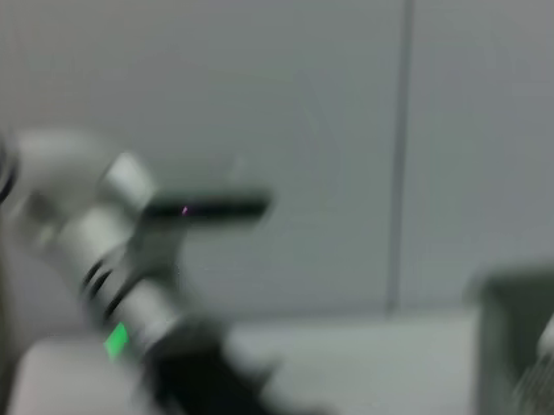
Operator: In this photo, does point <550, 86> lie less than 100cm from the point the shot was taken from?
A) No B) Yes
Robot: B) Yes
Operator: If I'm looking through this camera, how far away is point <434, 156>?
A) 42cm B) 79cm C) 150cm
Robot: B) 79cm
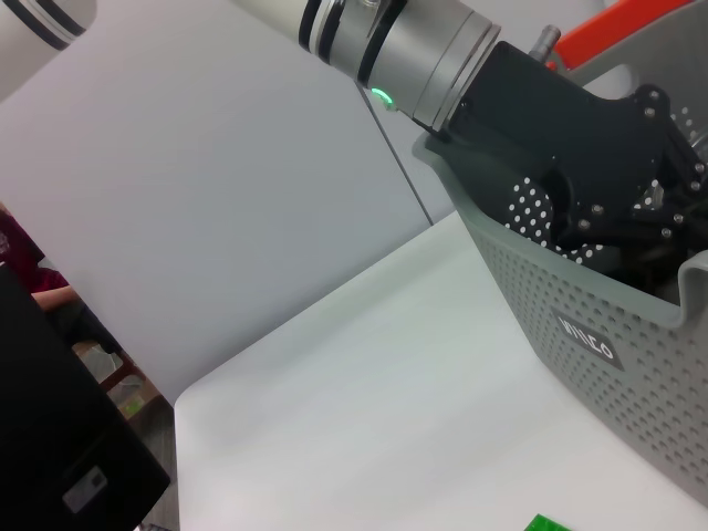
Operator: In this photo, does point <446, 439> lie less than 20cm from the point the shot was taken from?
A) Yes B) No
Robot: B) No
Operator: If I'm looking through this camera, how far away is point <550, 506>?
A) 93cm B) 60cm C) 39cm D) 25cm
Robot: C) 39cm
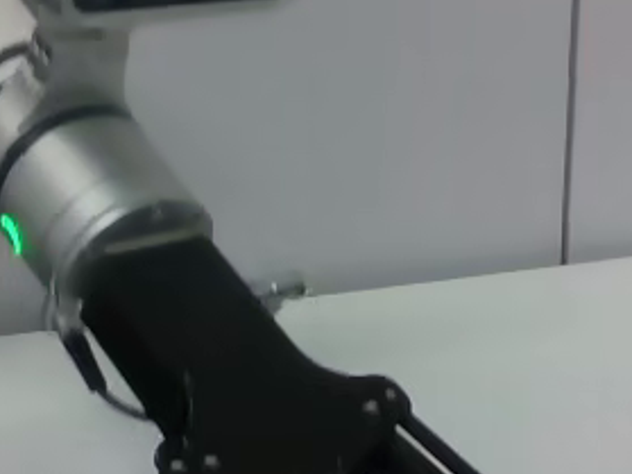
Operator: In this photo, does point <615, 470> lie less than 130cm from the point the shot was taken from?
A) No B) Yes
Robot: B) Yes
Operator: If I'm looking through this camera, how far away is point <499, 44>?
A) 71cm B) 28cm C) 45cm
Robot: A) 71cm
